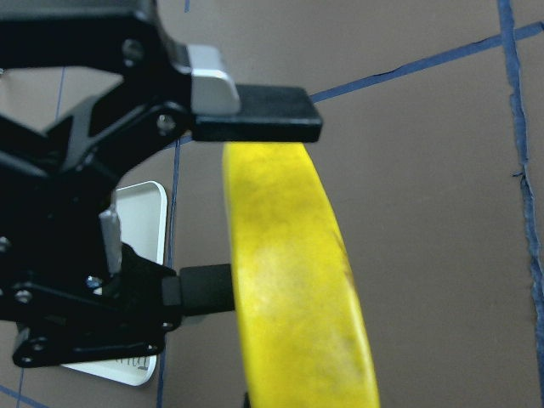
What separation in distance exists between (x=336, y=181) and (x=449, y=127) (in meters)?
0.109

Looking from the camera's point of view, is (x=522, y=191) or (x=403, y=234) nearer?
(x=522, y=191)

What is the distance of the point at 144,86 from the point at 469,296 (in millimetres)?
278

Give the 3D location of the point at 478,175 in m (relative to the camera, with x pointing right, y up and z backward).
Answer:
(0.158, 0.021, -0.301)

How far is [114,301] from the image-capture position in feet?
0.488

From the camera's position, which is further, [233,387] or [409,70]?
[233,387]

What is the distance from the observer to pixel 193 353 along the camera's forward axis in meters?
0.452

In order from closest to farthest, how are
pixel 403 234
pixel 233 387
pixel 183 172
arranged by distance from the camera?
pixel 403 234, pixel 233 387, pixel 183 172

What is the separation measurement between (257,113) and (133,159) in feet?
0.125

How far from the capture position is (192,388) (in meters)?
0.443

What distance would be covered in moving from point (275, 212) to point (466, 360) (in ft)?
0.773

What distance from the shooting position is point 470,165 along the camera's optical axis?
0.306 meters

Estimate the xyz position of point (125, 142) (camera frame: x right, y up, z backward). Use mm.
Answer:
(-41, 17, -109)

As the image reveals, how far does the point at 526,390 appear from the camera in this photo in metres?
0.260

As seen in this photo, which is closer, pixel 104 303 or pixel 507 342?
pixel 104 303

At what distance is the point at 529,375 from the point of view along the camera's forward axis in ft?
0.855

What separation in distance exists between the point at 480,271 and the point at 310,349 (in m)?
0.229

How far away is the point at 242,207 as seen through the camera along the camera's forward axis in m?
0.133

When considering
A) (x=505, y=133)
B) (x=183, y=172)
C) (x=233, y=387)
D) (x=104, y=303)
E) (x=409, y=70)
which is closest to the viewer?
(x=104, y=303)

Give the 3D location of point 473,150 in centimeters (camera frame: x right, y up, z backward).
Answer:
(15.6, 4.1, -30.7)

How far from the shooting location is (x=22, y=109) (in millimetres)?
939

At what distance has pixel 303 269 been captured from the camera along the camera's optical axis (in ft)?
0.392

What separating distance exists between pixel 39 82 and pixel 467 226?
0.958 meters
